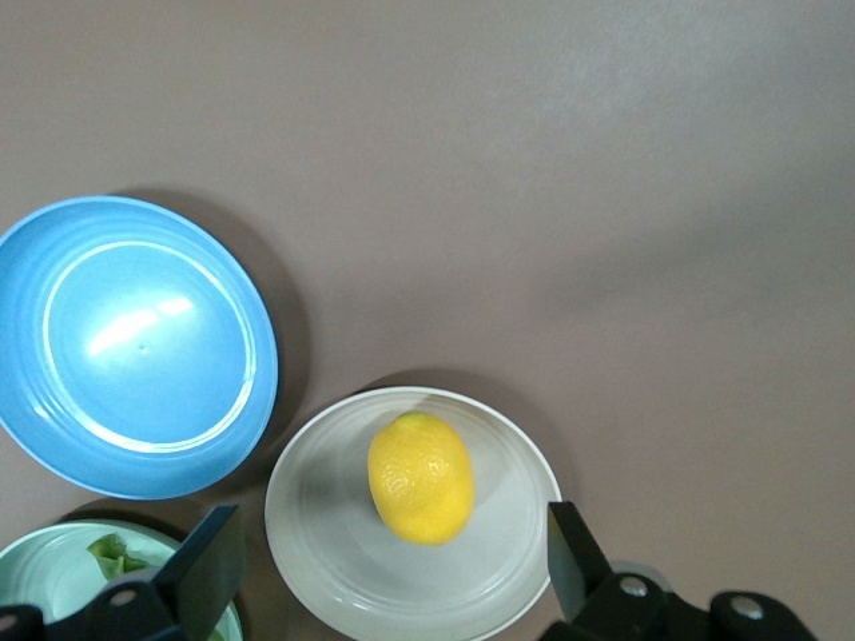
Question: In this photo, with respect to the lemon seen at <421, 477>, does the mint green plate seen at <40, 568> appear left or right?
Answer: left

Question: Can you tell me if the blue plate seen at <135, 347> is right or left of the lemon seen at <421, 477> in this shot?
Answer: left

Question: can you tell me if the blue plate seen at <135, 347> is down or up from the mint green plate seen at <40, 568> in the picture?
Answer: up

